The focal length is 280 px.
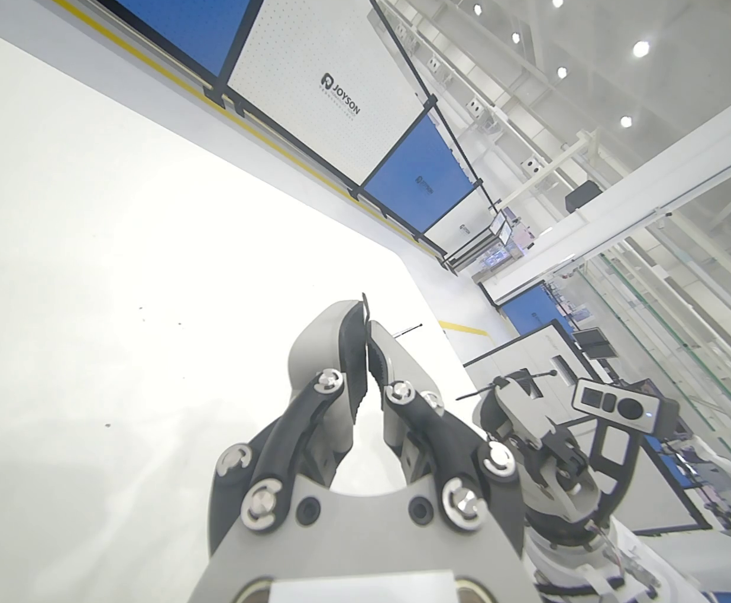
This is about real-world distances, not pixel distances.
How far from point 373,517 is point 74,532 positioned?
0.180 m

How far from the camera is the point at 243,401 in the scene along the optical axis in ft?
0.748

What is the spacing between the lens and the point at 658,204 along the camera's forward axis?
2701mm

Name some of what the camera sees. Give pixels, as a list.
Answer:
- thin black zip tie (368,311)

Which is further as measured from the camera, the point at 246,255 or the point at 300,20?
the point at 300,20

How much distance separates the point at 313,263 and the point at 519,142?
5.500 metres

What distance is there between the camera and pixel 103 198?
9.61 inches

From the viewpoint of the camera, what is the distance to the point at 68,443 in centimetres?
14.1

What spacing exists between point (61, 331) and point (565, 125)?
19.527 ft

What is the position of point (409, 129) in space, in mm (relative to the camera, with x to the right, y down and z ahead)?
(358, -1395, 2278)

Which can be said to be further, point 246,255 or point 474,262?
point 474,262

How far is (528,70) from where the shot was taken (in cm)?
446.7

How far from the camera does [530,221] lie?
437.5cm

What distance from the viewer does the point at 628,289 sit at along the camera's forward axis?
12.590 feet

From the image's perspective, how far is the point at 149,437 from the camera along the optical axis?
0.169 meters

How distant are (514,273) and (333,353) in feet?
13.703

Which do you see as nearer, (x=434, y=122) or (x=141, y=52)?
(x=141, y=52)

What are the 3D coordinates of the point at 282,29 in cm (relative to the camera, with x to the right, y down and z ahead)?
(-46.1, -149.7, 156.2)
